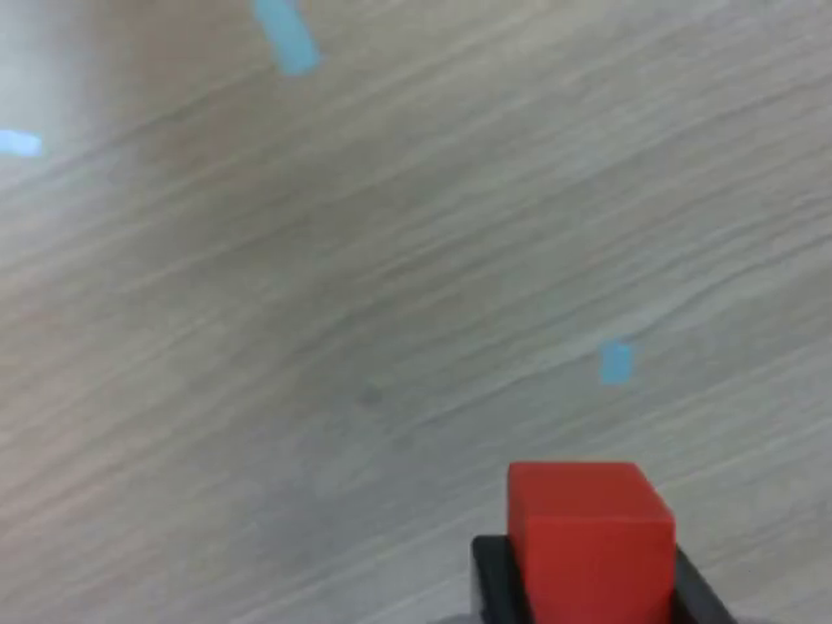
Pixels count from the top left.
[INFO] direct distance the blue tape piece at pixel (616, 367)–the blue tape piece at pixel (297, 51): 150 mm.
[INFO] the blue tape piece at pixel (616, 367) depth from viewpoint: 279 mm.
